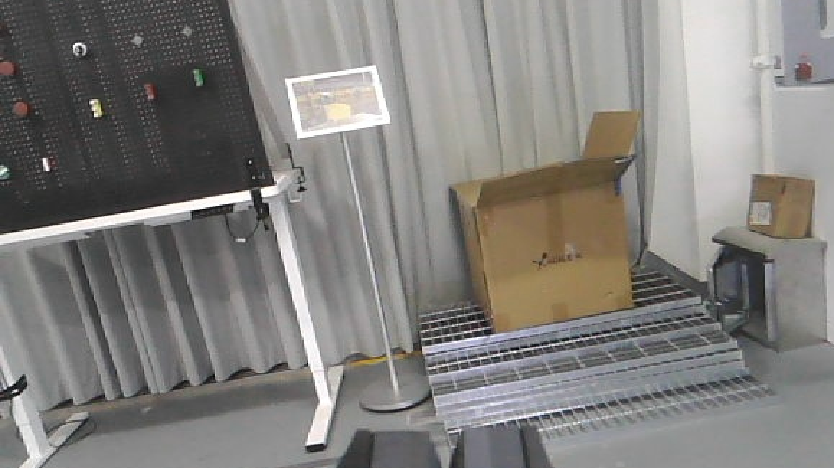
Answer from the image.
If the robot turns its camera a little to the right, does the brown cardboard box at (779, 199) move toward the middle of the view?
Options: no | yes
yes
Would rotating the camera to the right push the black pegboard at (170, 140) further from the centre of view?
Options: yes | no
yes
